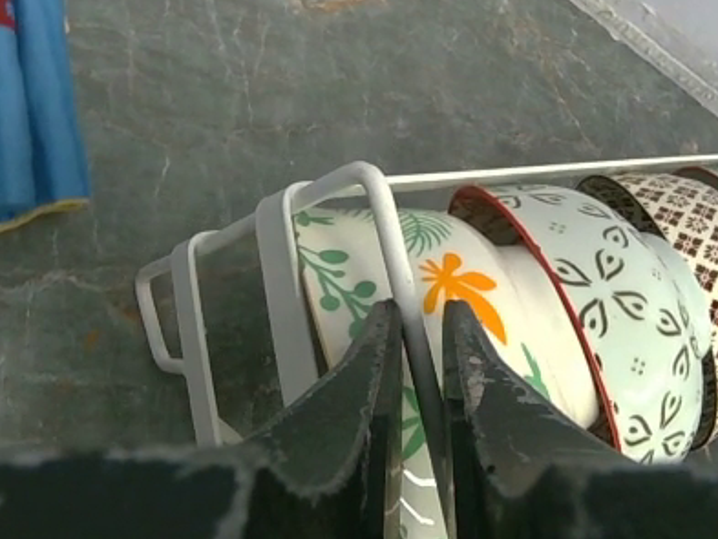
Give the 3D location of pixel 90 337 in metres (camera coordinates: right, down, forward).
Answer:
(-0.086, 0.022, 0.243)

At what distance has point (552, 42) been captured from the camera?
418 millimetres

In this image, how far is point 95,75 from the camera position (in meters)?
0.26

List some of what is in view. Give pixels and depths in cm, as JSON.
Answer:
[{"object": "bowls", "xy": [625, 307], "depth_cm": 18.4}, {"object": "bench", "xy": [390, 26], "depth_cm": 34.2}, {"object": "dish rack", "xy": [318, 187], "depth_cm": 16.0}]

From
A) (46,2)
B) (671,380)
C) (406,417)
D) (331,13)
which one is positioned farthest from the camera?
(331,13)

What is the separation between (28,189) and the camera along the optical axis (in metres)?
0.20

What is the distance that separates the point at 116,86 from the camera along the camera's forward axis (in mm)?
260

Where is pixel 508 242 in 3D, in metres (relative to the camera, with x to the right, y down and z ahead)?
(0.042, -0.008, 0.199)

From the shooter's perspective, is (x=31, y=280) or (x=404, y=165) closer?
(x=31, y=280)

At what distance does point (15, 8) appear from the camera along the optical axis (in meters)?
0.22

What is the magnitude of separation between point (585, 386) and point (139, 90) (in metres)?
0.19

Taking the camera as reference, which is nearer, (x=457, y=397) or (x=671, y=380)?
(x=457, y=397)

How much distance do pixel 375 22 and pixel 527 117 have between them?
108 millimetres

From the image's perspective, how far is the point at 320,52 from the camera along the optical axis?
1.033 ft

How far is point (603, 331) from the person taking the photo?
180 mm

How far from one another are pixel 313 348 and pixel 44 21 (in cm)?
14.1

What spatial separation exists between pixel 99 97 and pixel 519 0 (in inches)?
10.16

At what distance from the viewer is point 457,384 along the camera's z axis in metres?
0.10
